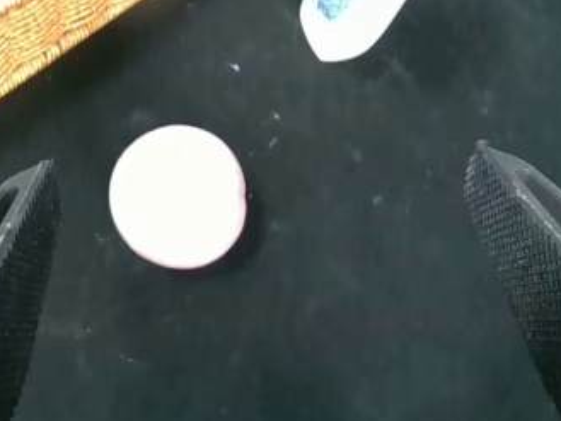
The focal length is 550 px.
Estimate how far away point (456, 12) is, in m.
0.35
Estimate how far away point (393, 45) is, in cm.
33.4
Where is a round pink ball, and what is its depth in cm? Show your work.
Pixel: (176, 195)
Edge pixels: (178, 125), (178, 268)
Size in pixels = 268 - 125 = 143 px
Physical size ~ 6.7 cm
Depth = focal length * physical size / size in pixels = 550 * 6.7 / 143 = 25.8 cm
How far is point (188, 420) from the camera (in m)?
0.26
